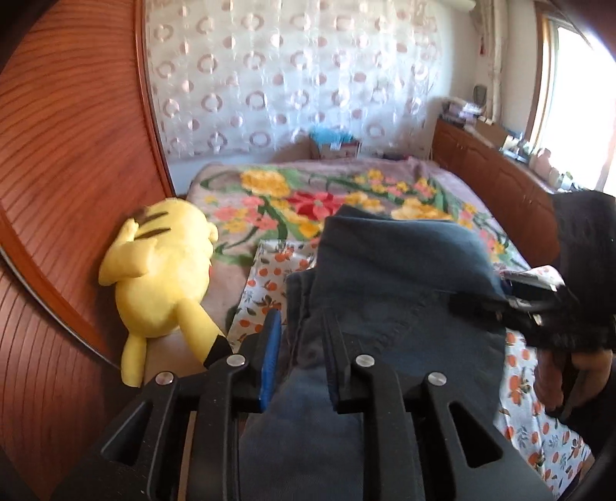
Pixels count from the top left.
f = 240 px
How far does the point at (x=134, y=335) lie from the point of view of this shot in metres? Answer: 0.41 meters
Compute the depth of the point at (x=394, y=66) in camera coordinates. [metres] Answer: 1.33 meters
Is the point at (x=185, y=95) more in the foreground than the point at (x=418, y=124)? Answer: Yes
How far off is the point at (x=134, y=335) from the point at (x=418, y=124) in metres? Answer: 2.35 meters
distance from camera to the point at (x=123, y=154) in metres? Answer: 0.51 meters
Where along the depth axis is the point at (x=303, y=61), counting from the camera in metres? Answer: 1.29 meters
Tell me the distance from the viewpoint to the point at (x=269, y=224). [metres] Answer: 0.77 meters
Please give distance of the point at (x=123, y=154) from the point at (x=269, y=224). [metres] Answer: 0.53 meters
